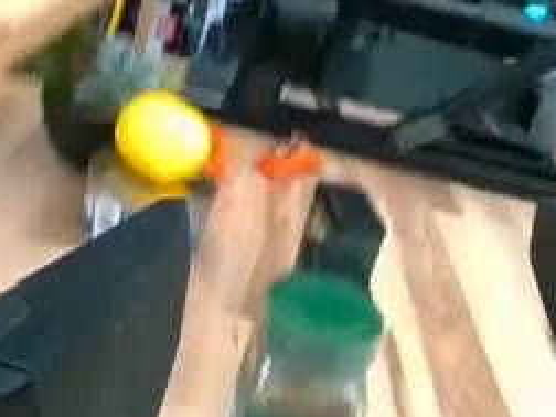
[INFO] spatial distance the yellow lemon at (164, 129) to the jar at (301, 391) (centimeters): 23.9
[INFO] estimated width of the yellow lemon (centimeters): 6.2
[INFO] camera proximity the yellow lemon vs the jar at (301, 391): jar
